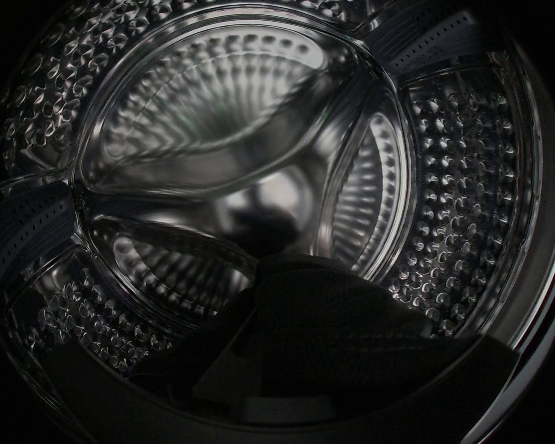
what is distance of the surface at x=334, y=113 to the camera
No need to be exact. Say it as you would aloud.
=> twelve centimetres
what is distance of the surface at x=325, y=114 to the camera
No need to be exact. Say it as you would aloud.
=> twelve centimetres
what is distance of the surface at x=326, y=103 to the camera
No need to be exact. Say it as you would aloud.
=> twelve centimetres
what is distance of the surface at x=314, y=103 to the camera
No need to be exact. Say it as you would aloud.
=> twelve centimetres
what is distance of the surface at x=168, y=158 to the camera
No need to be exact. Say it as you would aloud.
=> eleven centimetres
what is distance of the surface at x=366, y=108 to the camera
No need to be exact. Say it as you would aloud.
=> fourteen centimetres
What is the depth value of the surface at x=337, y=111? No need to be exact. Say it as you would aloud.
=> twelve centimetres
